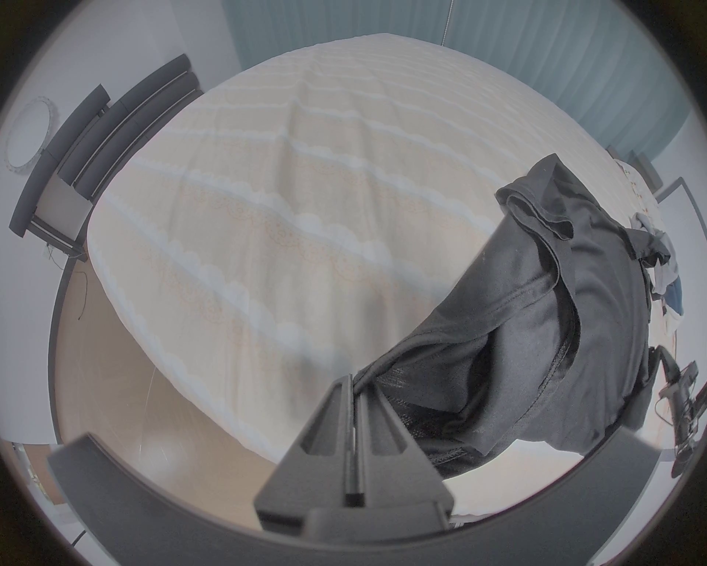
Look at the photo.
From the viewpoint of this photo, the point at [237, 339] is 11 centimetres away.
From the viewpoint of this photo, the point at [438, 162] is 16 centimetres away.
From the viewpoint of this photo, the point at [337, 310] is 12 centimetres away.
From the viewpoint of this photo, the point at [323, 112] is 18 centimetres away.
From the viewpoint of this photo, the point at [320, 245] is 13 centimetres away.
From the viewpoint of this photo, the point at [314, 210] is 14 centimetres away.
